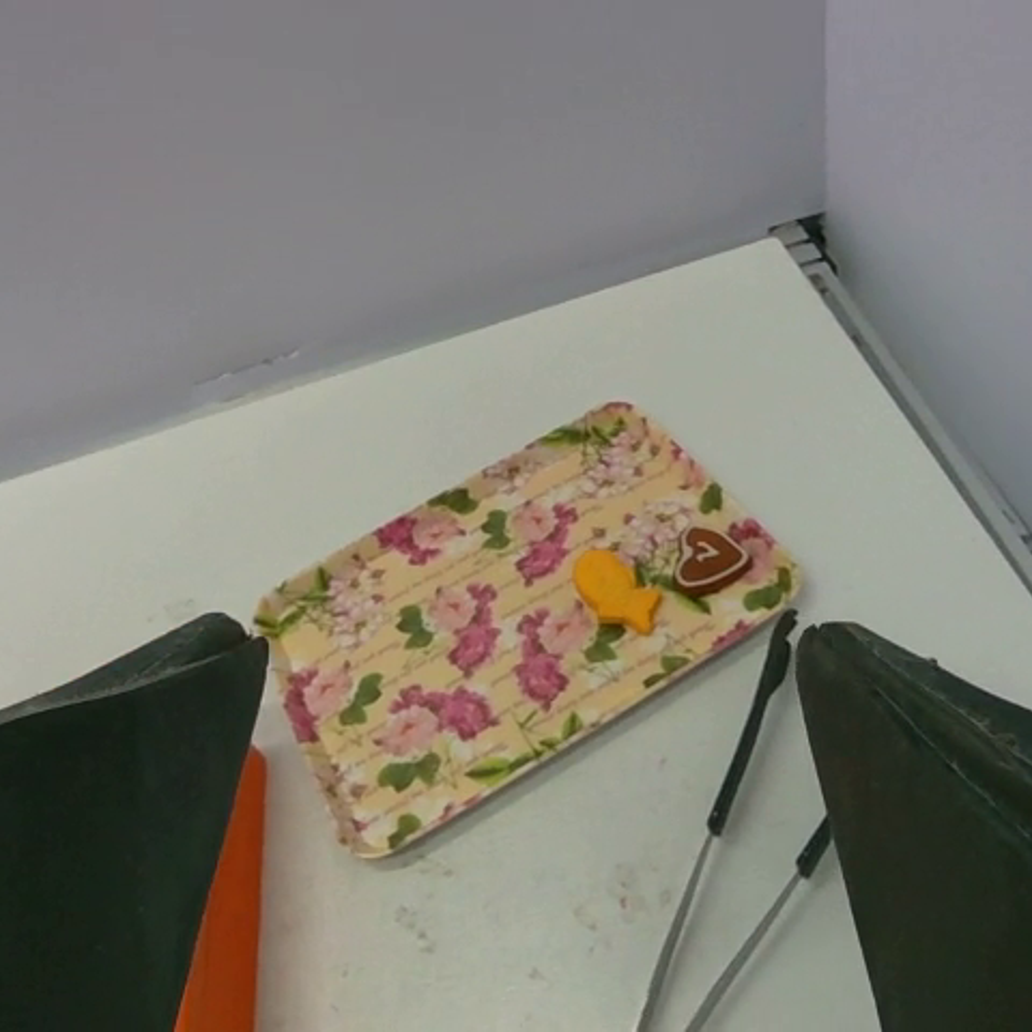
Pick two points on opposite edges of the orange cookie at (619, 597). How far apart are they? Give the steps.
Physical size ≈ 6.0 cm
Edge pixels: (579, 561), (652, 627)
Size in the image = √((652 − 579)² + (627 − 561)²) = 98 px
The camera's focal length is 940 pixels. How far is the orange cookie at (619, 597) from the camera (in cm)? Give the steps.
Depth = focal length × physical size ÷ size in the image = 940 × 6.0 ÷ 98 = 57.6 cm
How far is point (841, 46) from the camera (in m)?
0.657
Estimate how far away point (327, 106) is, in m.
0.656
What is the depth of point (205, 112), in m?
0.644
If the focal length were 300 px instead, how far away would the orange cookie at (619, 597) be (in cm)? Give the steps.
Depth = focal length × physical size ÷ size in the image = 300 × 6.0 ÷ 98 = 18.4 cm
